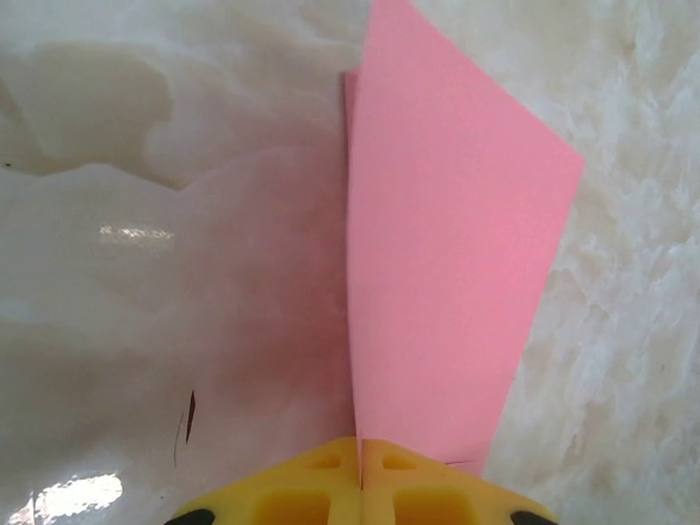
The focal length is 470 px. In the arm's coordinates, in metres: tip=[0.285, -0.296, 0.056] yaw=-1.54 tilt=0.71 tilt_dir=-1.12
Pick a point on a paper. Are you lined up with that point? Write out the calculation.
Paper: pixel (451, 264)
Spot straight below the gripper: (265, 394)
Offset right in the image ~ 0.069 m
Offset up in the image ~ 0.030 m
Image right, in the arm's axes = (cos(yaw), sin(yaw)) = (cos(-1.54), sin(-1.54)) = (0.031, -1.000)
Image up, in the arm's axes = (-sin(yaw), cos(yaw)) = (1.000, 0.031)
Move = offset right * image right + offset up * image up = 0.069 * (0.031, -1.000) + 0.030 * (1.000, 0.031) = (0.032, -0.068) m
Goal = tip + move = (0.285, -0.296) + (0.032, -0.068) = (0.317, -0.364) m
Distance to move = sqrt(0.032**2 + (-0.068)**2) = 0.075 m
Lined up (within 0.02 m)? 0.075 >= 0.02, so no
